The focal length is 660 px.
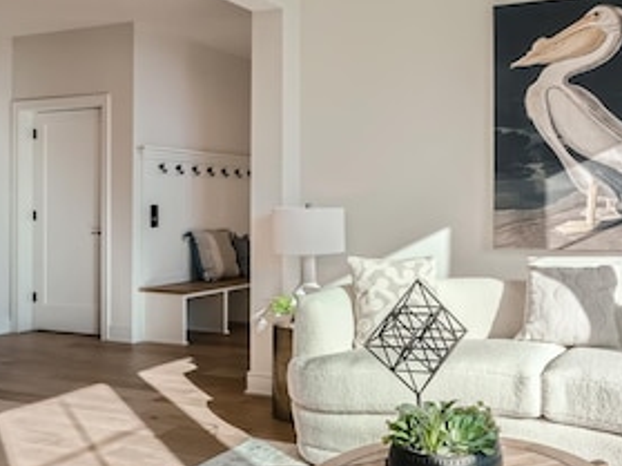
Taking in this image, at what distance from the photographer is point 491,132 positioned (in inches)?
146

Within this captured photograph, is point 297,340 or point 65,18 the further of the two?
point 65,18

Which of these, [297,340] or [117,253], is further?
[117,253]

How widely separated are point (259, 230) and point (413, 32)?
158 cm

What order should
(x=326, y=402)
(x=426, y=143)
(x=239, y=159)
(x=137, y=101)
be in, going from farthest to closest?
(x=239, y=159), (x=137, y=101), (x=426, y=143), (x=326, y=402)

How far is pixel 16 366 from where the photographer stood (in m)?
5.44

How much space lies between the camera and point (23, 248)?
6913 millimetres

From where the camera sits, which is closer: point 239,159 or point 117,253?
point 117,253

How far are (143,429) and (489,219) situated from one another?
216 cm

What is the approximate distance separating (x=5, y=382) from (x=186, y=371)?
44.0 inches

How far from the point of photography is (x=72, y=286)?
669 cm

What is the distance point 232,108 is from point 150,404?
3784 millimetres

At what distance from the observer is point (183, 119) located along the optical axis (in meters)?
6.65

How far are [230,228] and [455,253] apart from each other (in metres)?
3.79

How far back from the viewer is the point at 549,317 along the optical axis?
3034 mm

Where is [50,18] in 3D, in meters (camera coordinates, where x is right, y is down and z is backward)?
(-2.16, -1.85, -6.16)

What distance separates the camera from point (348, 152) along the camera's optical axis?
426 centimetres

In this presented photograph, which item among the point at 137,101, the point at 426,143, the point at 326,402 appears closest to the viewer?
the point at 326,402

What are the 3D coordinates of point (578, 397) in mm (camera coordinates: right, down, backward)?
(1056, 655, -2515)

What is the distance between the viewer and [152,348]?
5919 mm

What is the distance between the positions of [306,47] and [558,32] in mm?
1699

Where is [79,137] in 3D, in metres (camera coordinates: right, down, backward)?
(-2.03, -0.89, -6.58)

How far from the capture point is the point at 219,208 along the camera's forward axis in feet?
23.5
